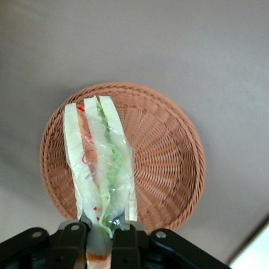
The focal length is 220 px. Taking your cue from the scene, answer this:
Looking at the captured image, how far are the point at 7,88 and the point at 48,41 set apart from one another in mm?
132

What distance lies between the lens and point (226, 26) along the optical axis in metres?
0.359

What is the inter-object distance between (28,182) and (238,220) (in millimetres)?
440

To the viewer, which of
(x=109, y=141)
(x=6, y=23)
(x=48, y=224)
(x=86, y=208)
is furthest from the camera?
(x=48, y=224)

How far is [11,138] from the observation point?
45.7 centimetres

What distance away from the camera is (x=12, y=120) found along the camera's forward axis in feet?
1.472

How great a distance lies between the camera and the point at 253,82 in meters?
0.368

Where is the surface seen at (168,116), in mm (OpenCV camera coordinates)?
(55, -30, 362)

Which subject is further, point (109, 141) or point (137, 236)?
point (109, 141)

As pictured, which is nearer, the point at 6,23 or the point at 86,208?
the point at 86,208

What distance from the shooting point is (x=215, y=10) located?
0.357 metres

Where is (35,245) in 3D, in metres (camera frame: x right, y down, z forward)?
(-0.047, 0.053, 0.100)

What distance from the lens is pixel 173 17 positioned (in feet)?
1.206

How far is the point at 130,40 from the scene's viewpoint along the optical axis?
38.4cm

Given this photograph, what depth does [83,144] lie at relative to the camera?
165mm

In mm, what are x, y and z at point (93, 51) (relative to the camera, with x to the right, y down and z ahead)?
(-76, -153, 397)

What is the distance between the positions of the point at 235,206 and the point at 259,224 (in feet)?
0.179

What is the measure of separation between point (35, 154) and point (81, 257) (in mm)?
407

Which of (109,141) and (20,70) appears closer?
(109,141)

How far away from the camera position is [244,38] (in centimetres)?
35.9

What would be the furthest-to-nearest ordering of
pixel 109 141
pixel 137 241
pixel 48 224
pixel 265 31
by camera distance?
pixel 48 224 → pixel 265 31 → pixel 109 141 → pixel 137 241

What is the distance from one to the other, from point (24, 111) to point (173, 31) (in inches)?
12.90

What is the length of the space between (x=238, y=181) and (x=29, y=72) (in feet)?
1.478
